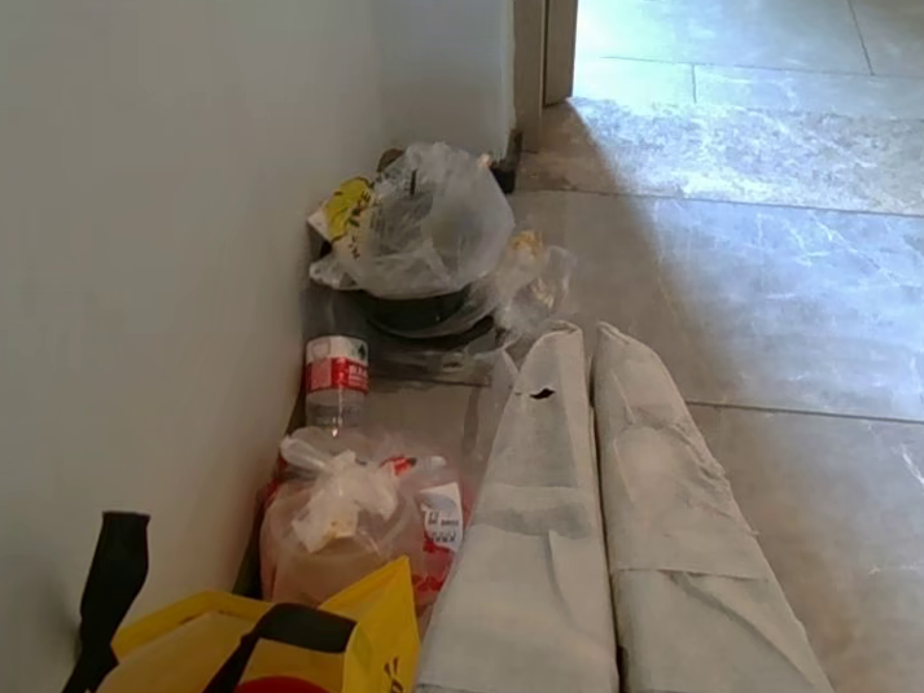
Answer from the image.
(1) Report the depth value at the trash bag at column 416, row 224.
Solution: ~85.3 centimeters.
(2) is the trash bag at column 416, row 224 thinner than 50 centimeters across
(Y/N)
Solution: Y.
